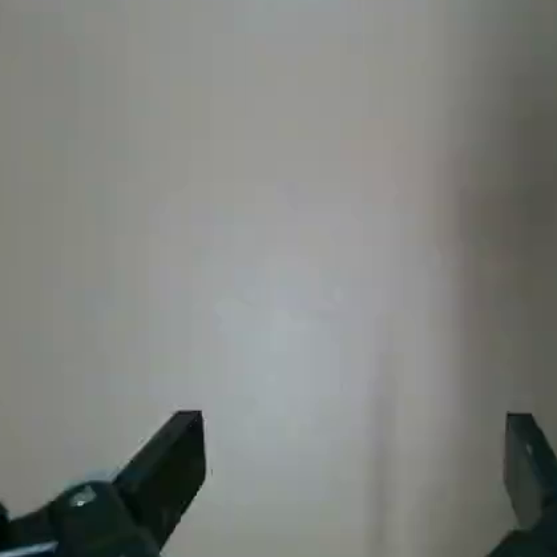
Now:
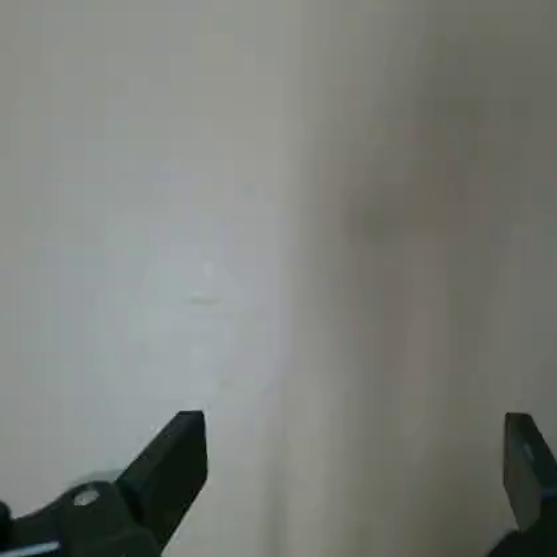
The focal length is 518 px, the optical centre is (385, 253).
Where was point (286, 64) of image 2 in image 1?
[396, 142]
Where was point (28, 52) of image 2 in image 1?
[227, 145]
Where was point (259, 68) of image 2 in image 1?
[377, 146]
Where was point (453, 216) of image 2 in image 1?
[523, 248]
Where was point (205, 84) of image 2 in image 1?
[340, 159]
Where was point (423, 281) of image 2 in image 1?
[500, 298]
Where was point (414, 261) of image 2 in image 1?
[493, 283]
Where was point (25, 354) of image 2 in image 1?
[218, 350]
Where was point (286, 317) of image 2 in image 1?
[397, 325]
